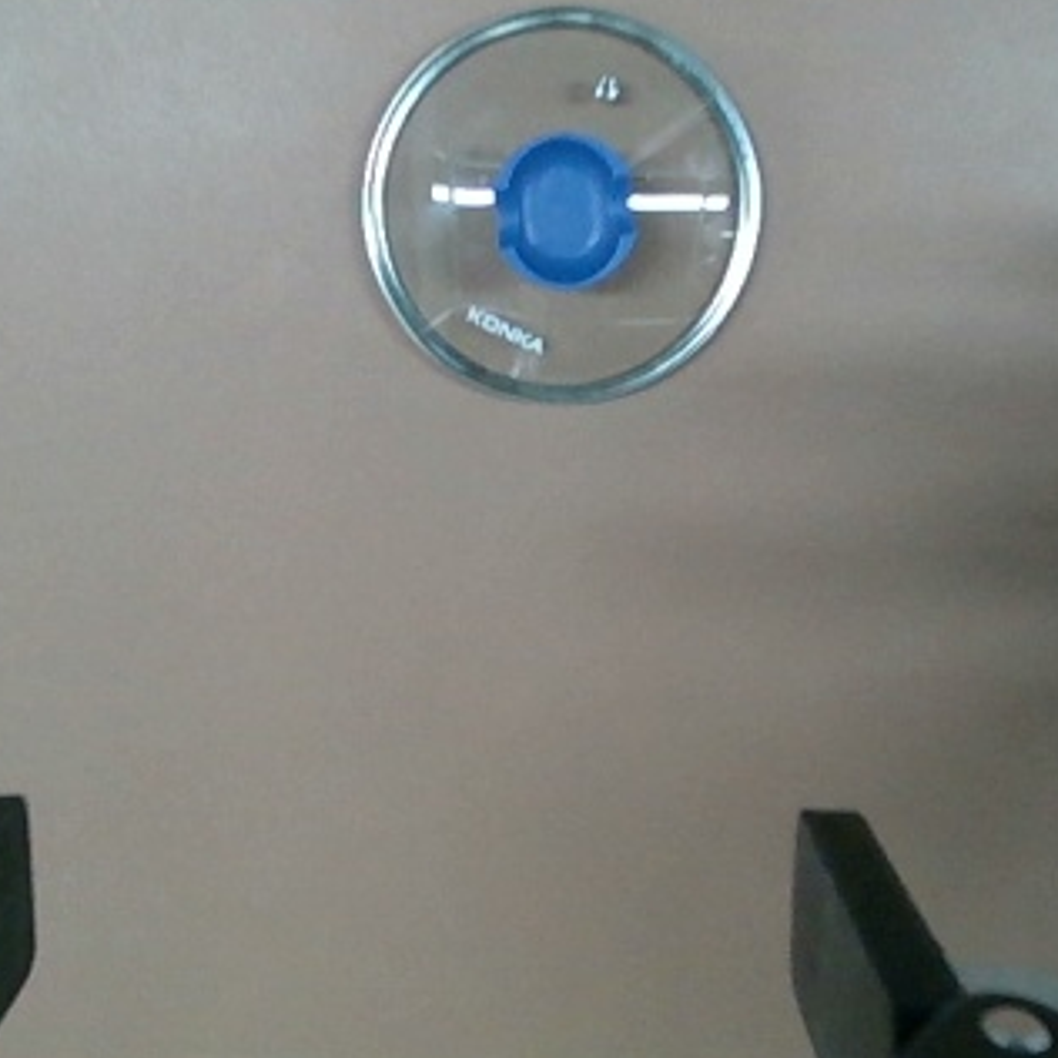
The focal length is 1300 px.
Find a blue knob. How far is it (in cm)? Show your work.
Location: (564, 185)
Endpoints: (565, 135), (565, 289)
Size in the image = 289 - 135 = 154 px
Physical size: about 6.1 cm
Distance = focal length * physical size / size in the image = 1300 * 6.1 / 154 = 51.5 cm
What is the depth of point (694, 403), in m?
0.586
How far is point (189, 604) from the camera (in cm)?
60.1
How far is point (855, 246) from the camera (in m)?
0.576
